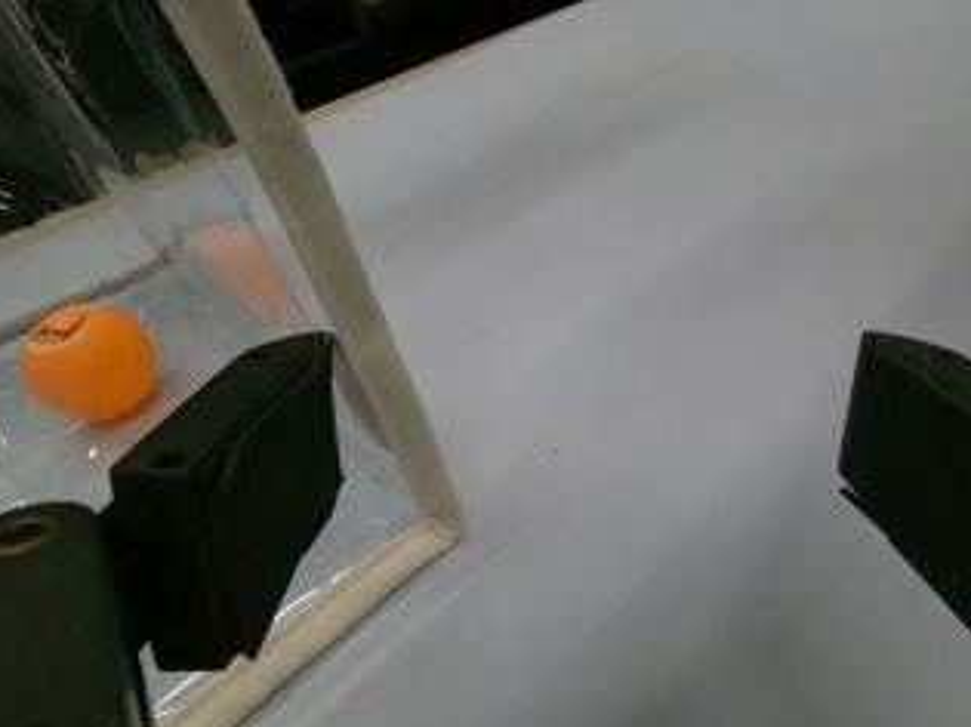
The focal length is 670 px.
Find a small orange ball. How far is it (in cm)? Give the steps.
Location: (90, 349)
Endpoints: (89, 306), (89, 420)
Span in pixels = 420 − 306 = 114 px
Real span ≈ 3.9 cm
Depth = focal length × real span ÷ span in pixels = 670 × 3.9 ÷ 114 = 22.9 cm
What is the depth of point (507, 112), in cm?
41.9
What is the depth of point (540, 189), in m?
0.330
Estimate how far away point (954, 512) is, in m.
0.077
